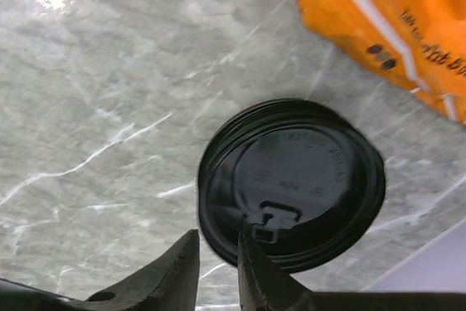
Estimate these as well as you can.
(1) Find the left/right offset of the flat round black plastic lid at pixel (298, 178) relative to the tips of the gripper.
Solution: Right by 3.9 cm.
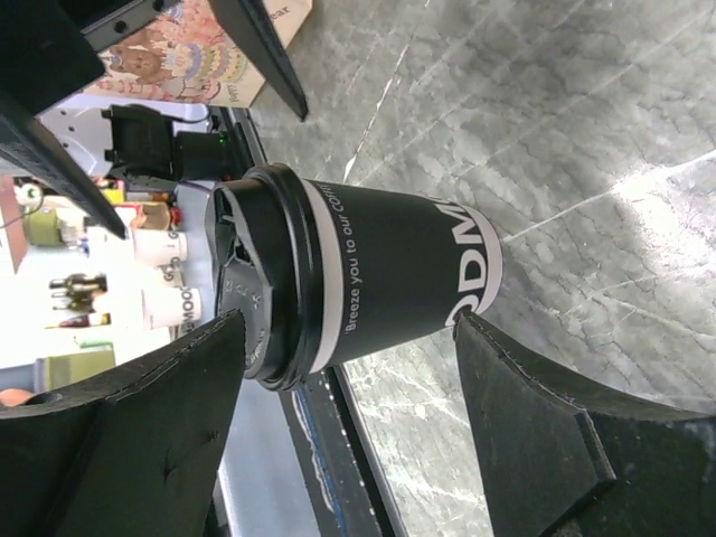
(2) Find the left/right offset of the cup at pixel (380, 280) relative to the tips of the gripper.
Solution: Right by 1.1 cm.
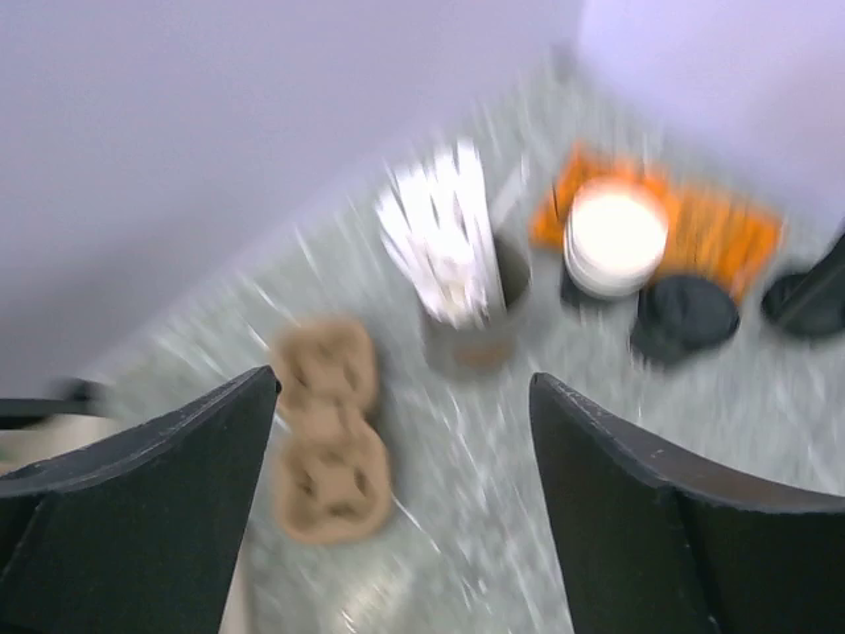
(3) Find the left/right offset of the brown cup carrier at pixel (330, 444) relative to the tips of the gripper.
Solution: Left by 8.2 cm.
